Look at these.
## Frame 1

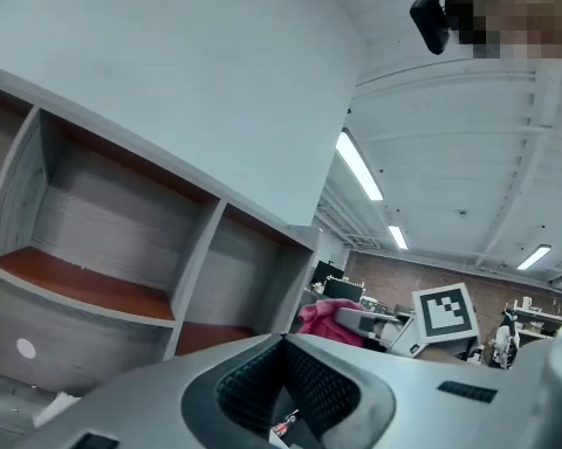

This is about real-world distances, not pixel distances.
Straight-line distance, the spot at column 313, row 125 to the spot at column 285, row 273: 20.2 in.
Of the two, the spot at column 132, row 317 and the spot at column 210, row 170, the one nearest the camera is the spot at column 132, row 317.
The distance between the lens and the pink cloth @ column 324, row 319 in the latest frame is 9.7 in.
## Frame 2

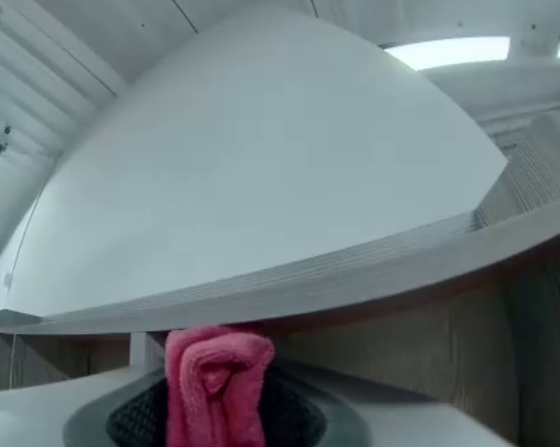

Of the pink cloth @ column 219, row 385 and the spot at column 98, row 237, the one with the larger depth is the spot at column 98, row 237.
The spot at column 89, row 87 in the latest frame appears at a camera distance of 40.3 in.
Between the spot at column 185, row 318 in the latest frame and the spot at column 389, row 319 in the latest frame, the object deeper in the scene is the spot at column 389, row 319 in the latest frame.
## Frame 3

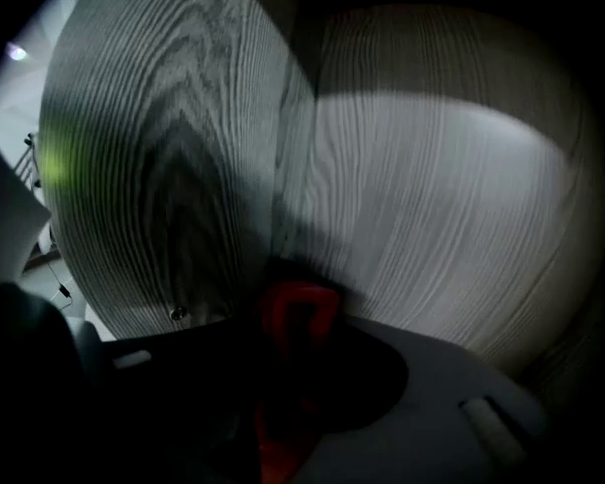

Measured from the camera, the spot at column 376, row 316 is 4.1 in away.
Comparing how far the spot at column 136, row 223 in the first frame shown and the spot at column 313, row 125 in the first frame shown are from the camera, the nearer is the spot at column 136, row 223 in the first frame shown.
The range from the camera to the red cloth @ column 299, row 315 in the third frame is 3.7 in.
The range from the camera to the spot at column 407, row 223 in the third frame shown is 3.0 in.
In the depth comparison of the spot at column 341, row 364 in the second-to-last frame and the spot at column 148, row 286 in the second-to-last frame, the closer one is the spot at column 341, row 364 in the second-to-last frame.
